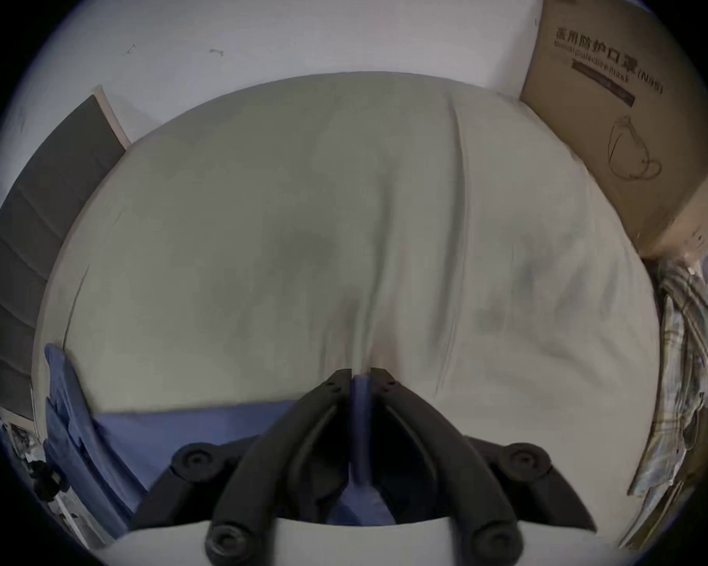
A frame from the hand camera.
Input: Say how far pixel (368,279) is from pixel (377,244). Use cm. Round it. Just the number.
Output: 3
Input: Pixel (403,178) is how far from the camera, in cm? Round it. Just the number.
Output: 19
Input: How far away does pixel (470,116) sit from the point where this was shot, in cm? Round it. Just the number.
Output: 27
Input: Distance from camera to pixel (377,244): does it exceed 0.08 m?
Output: Yes.
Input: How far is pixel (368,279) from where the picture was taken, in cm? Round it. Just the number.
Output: 15
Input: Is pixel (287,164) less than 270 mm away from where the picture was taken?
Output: Yes.
